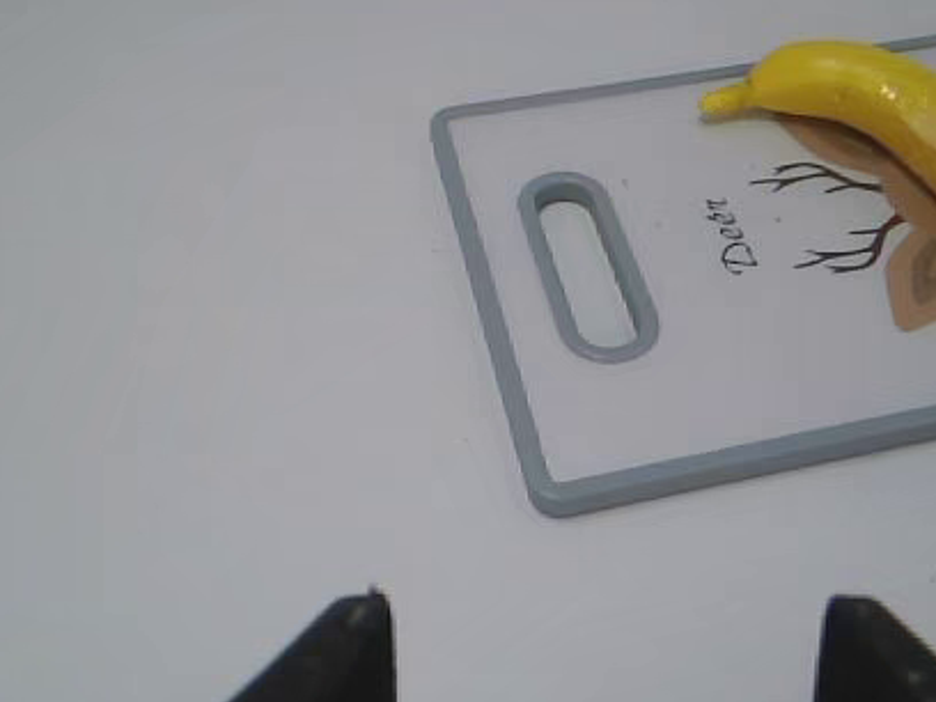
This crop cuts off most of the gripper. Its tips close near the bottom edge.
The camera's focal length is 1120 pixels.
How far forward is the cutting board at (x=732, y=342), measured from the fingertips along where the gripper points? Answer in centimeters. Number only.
31.6
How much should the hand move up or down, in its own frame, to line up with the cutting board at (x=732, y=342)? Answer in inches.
2.6 down
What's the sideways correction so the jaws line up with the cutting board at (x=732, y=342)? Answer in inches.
2.1 right
